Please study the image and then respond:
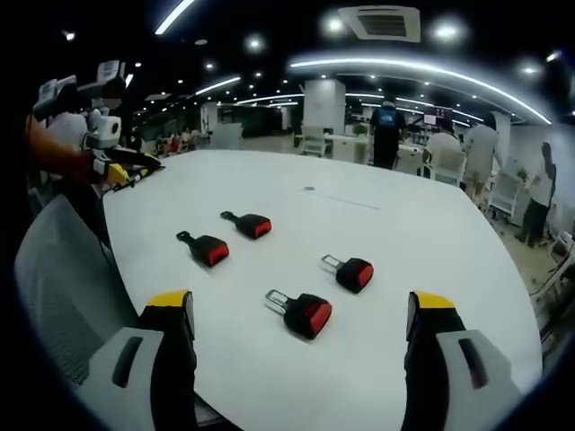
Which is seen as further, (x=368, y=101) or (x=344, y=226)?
(x=368, y=101)

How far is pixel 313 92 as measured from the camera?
443.6 centimetres

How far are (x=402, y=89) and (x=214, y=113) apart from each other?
580.8 cm

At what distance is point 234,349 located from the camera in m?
0.174

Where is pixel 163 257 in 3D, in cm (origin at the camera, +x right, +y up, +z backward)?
(-26.1, -8.8, -31.4)

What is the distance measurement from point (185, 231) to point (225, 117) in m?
6.407

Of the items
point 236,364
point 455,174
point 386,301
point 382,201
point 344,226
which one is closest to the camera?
point 236,364

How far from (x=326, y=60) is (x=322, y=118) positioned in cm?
164.6

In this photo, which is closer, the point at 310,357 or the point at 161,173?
the point at 310,357

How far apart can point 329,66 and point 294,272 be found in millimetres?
4989

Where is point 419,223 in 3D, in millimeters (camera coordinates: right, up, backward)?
(361, -26, -463)

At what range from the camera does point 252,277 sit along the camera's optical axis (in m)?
0.290

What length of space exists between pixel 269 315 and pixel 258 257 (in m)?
0.131

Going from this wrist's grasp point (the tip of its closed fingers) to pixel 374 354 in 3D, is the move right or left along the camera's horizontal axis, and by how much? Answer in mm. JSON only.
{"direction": "right", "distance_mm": 91}

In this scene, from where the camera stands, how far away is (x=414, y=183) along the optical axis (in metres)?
0.860

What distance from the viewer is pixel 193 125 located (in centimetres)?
535.4

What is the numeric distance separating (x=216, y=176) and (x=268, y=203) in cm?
41.9

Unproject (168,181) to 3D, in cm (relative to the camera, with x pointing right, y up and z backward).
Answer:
(-63.1, 16.2, -80.5)

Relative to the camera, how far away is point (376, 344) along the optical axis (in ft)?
0.582

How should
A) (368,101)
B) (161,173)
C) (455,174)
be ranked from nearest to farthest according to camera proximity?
(161,173)
(455,174)
(368,101)

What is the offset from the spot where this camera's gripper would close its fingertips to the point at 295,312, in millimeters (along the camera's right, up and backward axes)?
(-2, -53, -75)

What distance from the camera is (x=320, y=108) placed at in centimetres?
450.4

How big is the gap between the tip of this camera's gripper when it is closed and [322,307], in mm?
100

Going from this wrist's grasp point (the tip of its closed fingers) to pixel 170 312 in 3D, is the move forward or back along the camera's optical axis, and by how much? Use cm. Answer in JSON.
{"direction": "back", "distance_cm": 5.6}

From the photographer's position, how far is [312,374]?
0.149m

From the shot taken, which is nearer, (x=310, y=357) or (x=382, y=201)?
(x=310, y=357)

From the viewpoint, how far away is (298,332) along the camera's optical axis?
0.652ft
